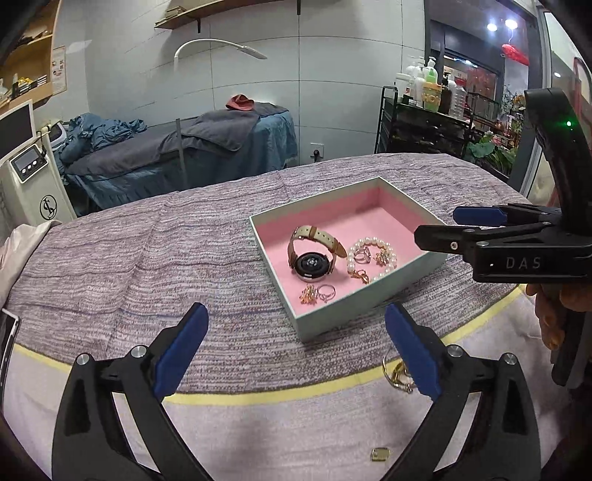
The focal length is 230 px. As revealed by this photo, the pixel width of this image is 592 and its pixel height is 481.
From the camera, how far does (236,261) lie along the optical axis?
27.5 centimetres

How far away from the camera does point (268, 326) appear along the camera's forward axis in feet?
0.68

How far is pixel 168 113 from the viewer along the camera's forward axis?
1.35 meters

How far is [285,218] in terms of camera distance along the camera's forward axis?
28.6 cm

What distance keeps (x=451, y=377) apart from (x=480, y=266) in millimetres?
58

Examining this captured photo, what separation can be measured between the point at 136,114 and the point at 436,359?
2218 mm

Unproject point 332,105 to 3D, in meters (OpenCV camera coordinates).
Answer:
(0.218, -0.783, 1.163)

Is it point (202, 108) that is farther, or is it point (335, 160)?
point (202, 108)

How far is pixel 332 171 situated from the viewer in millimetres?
433

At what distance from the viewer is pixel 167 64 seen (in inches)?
43.09

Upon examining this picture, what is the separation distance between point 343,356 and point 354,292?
61 millimetres

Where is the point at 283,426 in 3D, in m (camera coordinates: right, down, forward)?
(-0.010, 0.145, 0.131)

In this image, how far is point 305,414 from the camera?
140 millimetres

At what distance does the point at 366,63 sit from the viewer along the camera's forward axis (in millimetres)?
953

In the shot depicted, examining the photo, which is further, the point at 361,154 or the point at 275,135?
the point at 361,154

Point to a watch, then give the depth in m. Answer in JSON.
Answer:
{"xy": [311, 255], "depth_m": 0.262}

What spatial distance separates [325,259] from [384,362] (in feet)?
0.43

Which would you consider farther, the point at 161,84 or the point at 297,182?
the point at 161,84
